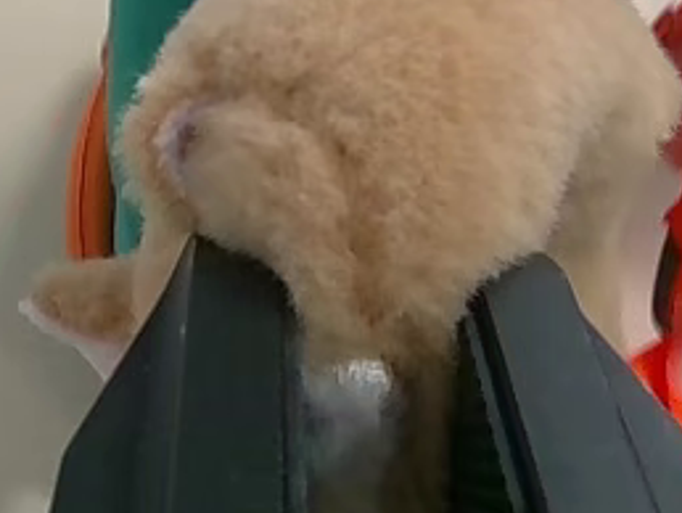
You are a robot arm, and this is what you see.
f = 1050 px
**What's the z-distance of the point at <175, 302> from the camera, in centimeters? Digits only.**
6.9

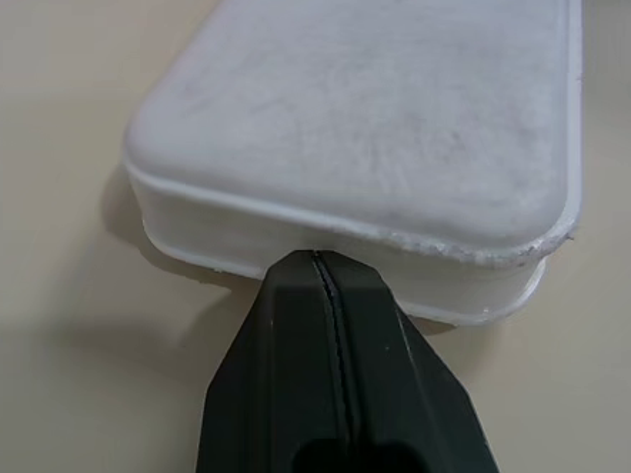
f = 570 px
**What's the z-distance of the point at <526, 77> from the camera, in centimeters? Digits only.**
11.4

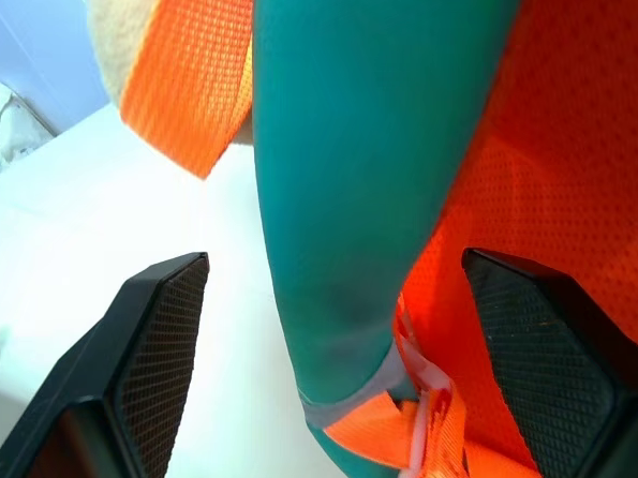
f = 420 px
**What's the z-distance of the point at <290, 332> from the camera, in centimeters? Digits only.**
10.2

